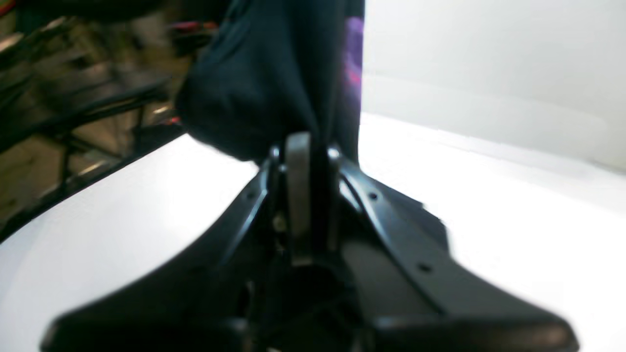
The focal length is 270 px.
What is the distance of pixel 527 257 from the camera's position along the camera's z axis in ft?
1.12

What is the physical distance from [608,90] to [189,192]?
2.379 feet

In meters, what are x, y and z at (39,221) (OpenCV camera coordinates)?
(-0.430, 0.071, 0.415)

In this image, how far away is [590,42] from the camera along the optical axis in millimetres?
419

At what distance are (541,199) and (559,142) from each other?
18.0 cm

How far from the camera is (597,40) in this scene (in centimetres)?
41.3

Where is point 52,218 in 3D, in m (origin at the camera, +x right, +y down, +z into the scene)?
(-0.414, 0.066, 0.418)

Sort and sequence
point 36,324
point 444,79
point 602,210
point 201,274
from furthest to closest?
point 444,79
point 602,210
point 36,324
point 201,274

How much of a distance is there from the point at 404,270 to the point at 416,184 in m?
0.42

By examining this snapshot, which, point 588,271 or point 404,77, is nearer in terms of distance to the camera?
point 588,271

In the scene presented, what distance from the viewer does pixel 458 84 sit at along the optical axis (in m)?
0.56

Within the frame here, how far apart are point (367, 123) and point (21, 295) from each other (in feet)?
2.08

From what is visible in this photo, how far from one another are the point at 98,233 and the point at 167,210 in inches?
3.78

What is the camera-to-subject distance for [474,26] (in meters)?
0.49

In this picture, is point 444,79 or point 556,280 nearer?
point 556,280

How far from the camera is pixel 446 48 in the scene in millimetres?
538

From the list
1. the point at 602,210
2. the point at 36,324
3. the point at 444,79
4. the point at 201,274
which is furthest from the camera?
the point at 444,79

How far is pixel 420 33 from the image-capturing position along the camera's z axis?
21.59 inches

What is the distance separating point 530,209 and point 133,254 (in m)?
0.58

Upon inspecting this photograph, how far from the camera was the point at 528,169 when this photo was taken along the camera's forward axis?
1.597 ft

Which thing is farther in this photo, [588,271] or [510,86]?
[510,86]

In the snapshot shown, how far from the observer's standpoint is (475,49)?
0.51 metres

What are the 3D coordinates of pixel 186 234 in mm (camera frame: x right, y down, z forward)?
(-182, 84, 382)
